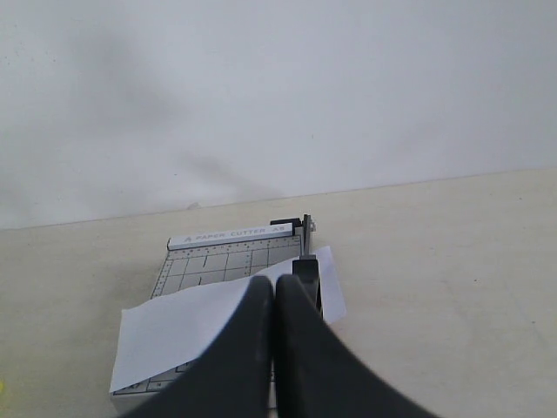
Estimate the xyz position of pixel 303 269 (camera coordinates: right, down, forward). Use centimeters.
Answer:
(2.2, 6.4, 32.8)

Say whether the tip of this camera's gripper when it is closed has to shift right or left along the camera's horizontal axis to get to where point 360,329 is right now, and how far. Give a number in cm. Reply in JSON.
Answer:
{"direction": "right", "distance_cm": 8.9}

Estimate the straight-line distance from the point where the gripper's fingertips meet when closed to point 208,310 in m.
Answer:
0.350

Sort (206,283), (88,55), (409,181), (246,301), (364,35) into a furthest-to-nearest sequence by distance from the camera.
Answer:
(409,181)
(88,55)
(364,35)
(206,283)
(246,301)

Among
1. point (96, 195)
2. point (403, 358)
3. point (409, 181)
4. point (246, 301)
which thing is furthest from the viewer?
point (96, 195)

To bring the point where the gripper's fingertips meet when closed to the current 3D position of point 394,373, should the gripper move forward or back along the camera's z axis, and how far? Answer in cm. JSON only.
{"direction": "forward", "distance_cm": 27.7}

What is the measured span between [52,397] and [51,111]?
39.8 cm

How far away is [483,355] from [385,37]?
1.252 ft

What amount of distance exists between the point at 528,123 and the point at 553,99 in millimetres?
41

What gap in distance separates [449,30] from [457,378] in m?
0.403

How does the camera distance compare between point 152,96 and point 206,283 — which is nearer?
point 206,283

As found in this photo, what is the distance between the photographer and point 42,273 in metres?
0.630

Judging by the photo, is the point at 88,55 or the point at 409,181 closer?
the point at 88,55

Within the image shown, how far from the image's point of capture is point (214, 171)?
67.9cm

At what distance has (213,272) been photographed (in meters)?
0.507

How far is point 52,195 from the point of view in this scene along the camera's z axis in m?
0.725

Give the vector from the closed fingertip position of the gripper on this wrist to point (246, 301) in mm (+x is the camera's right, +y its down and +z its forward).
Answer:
(-6, -7, -21)

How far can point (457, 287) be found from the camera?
0.470 metres

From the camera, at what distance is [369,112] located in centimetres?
60.9

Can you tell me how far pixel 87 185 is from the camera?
71.0 centimetres

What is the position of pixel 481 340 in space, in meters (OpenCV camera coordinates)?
(0.197, 0.147, 0.412)

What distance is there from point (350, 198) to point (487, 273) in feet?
0.740

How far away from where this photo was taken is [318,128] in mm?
627

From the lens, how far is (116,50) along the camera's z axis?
58.9cm

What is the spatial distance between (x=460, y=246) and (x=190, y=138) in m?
0.402

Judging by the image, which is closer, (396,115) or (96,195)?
(396,115)

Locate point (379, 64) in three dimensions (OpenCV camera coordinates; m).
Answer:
(0.139, -0.159, 0.574)
